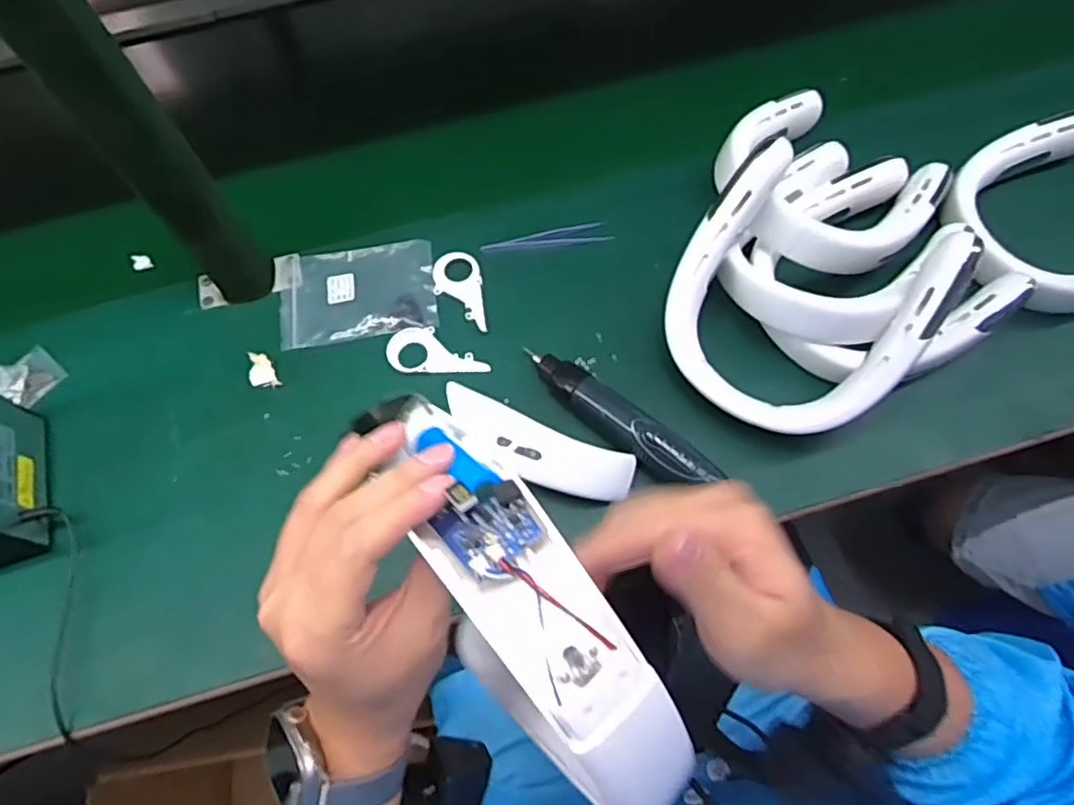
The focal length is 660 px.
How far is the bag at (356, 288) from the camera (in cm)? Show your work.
Edge pixels: (279, 304), (434, 284)
Actual span ≈ 15.2 cm
Span in the image = sqrt((434 - 279)^2 + (304 - 284)^2) = 156 px
Distance from the camera = focal length * actual span / span in the image = 660 * 15.2 / 156 = 64.3 cm
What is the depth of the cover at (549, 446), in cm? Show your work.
Edge pixels: (449, 407), (632, 483)
Actual span ≈ 16.6 cm
Span in the image = sqrt((632 - 449)^2 + (483 - 407)^2) = 198 px
Distance from the camera = focal length * actual span / span in the image = 660 * 16.6 / 198 = 55.3 cm
